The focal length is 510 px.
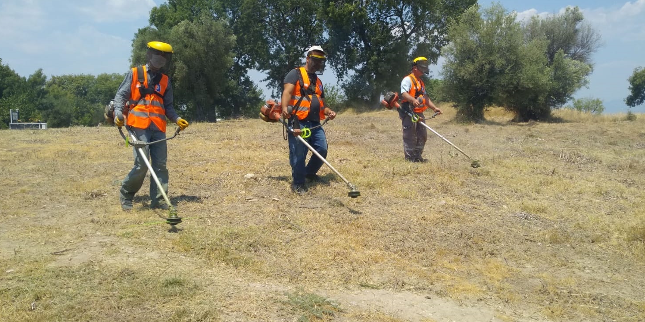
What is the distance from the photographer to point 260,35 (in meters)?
36.3

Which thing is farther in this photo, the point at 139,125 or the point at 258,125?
the point at 258,125

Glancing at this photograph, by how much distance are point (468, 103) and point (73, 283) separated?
59.0 ft

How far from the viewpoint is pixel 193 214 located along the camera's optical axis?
6.45m

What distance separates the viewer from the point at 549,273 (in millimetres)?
5266

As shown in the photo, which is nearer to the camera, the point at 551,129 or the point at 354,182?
the point at 354,182

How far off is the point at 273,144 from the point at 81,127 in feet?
33.5

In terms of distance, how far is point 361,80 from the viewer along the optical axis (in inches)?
1256

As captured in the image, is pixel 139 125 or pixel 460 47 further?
pixel 460 47

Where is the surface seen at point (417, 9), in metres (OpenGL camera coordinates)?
(5.75, 9.12, -30.60)

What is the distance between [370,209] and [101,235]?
332cm

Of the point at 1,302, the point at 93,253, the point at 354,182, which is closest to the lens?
the point at 1,302

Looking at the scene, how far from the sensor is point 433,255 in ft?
18.2

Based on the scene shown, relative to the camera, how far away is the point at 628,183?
887 cm

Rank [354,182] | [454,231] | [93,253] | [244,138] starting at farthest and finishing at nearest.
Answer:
[244,138] > [354,182] > [454,231] > [93,253]

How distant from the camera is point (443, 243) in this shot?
590 cm

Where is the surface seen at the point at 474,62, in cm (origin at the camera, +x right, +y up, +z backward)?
(576, 373, -1922)

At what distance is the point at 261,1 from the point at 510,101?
20.9 m

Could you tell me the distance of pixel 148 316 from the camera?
12.2ft

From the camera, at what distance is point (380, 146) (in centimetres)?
1228

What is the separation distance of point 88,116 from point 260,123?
5590 centimetres

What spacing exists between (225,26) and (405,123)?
26.6 m

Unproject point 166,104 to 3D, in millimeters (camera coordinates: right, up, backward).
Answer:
(-2074, 755, -6784)
